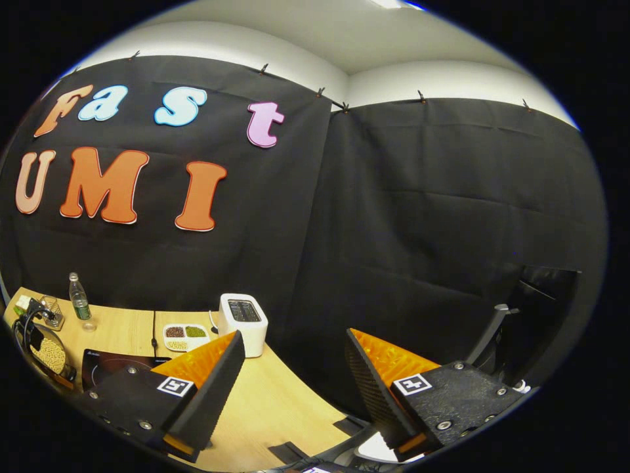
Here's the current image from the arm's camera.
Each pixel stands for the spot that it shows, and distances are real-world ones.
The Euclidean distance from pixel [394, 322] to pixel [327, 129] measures 114.6cm.
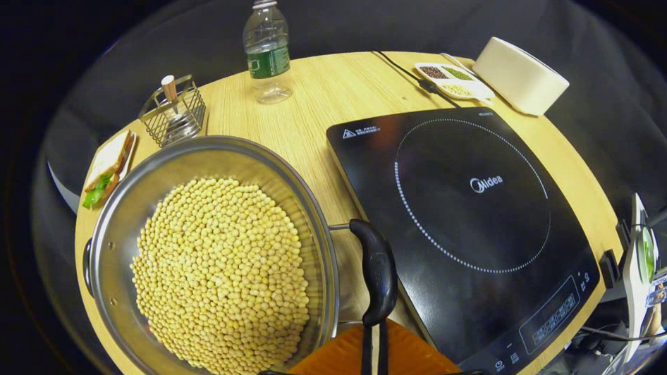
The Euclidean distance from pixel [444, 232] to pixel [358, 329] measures 10.9cm.
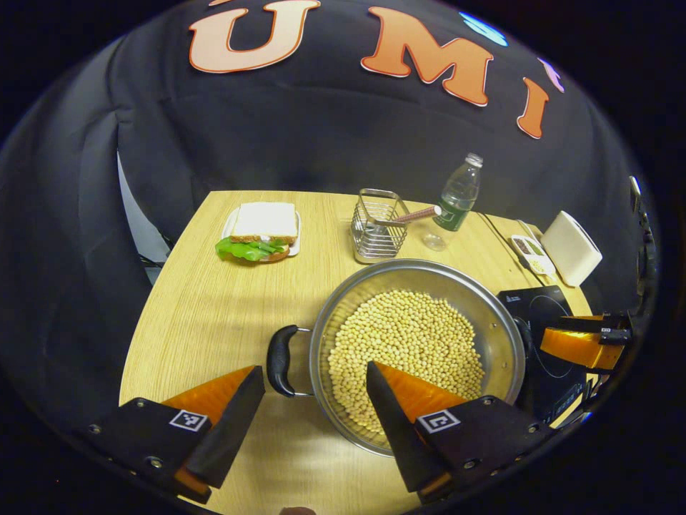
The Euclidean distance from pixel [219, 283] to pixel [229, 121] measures 46.3cm.
